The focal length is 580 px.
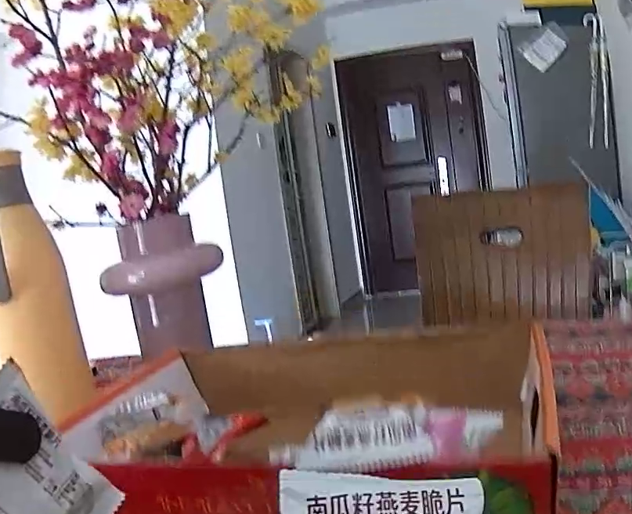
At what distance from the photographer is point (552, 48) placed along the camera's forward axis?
9.260ft

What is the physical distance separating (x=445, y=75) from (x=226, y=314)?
2.871 metres

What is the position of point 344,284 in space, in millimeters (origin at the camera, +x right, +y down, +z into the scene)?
(222, 220, 4604)

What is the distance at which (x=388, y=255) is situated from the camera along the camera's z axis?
197.42 inches

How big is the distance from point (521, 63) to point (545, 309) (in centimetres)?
215.5

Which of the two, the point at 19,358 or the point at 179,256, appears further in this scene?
the point at 179,256

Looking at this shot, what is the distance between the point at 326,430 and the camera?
26.7 centimetres

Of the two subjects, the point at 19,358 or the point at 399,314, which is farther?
the point at 399,314

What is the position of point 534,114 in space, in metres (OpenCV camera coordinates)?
(1.124, -0.815, 2.921)

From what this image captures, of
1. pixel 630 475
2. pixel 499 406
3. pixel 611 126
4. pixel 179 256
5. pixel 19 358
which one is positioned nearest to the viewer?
pixel 630 475

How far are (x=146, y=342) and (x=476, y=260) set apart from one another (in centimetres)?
80.5

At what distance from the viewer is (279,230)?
3640 millimetres

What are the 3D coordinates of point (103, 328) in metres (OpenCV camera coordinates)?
(-1.170, 0.342, 3.051)

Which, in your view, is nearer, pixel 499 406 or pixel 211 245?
pixel 499 406

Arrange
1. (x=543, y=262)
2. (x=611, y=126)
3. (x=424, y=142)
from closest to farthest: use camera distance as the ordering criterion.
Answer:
(x=543, y=262) → (x=611, y=126) → (x=424, y=142)

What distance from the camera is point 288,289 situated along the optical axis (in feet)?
12.015

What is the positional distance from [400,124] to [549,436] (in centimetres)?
481.3

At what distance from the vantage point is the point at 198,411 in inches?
20.58

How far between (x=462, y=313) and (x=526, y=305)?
5.66 inches

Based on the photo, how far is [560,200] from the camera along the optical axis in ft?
3.844

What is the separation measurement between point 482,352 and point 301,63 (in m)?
4.130

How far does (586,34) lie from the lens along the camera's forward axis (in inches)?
108.07

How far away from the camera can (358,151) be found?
4949 mm
